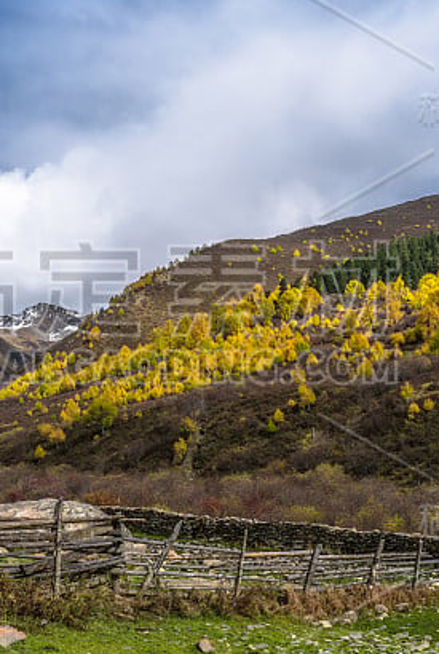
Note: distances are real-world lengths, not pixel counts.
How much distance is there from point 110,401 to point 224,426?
18416 mm

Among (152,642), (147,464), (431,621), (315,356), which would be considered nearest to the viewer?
(152,642)

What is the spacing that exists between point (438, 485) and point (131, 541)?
23.0 meters

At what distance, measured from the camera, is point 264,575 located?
14642 mm

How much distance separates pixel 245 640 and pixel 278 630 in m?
1.07

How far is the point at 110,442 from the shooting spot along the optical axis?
53.5 metres

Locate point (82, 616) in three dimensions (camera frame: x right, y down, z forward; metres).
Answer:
(-2.24, 4.70, 10.06)

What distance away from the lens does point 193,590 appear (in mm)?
12661

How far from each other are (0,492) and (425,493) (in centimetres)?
2434

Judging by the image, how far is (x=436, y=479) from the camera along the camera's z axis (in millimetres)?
33632

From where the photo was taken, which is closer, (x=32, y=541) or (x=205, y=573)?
(x=32, y=541)

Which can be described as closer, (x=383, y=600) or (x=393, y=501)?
(x=383, y=600)

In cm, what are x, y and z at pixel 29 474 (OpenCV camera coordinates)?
(-1408, 1099, 4527)

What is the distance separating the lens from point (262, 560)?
45.8 feet

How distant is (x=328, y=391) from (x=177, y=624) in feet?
134

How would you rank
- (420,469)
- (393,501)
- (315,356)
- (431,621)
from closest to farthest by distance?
(431,621) < (393,501) < (420,469) < (315,356)

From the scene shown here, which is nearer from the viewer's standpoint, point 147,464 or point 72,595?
point 72,595

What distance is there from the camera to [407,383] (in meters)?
46.9

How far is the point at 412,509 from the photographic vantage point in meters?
26.9

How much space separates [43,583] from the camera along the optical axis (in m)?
10.7

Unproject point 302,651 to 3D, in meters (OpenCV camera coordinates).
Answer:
(1.23, 5.02, 10.00)

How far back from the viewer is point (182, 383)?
7186 centimetres

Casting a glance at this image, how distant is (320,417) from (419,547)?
1172 inches
